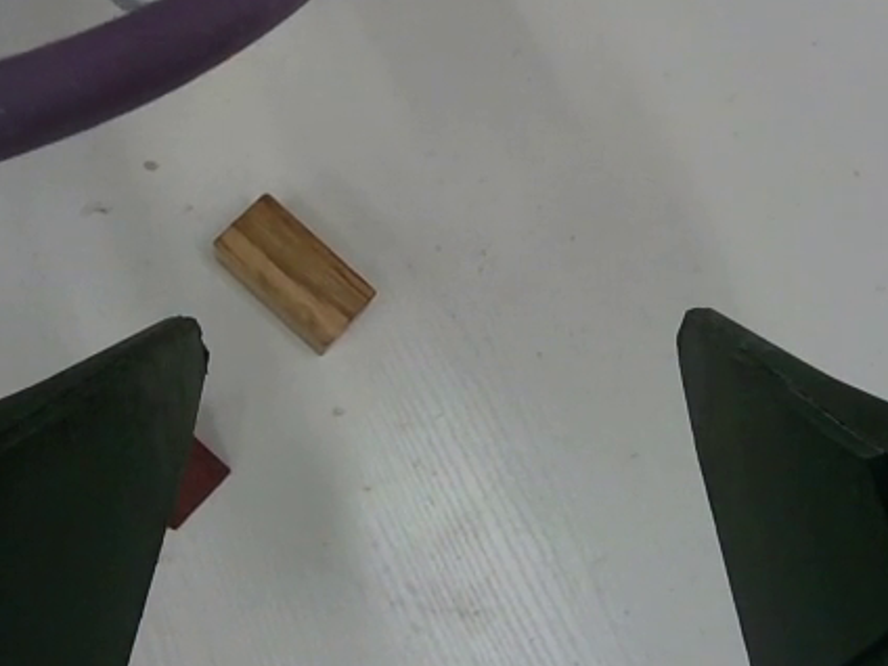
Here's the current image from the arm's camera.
[INFO] longest extent of the flat striped tan block: 0.060 m
[INFO] the flat striped tan block width across: 0.032 m
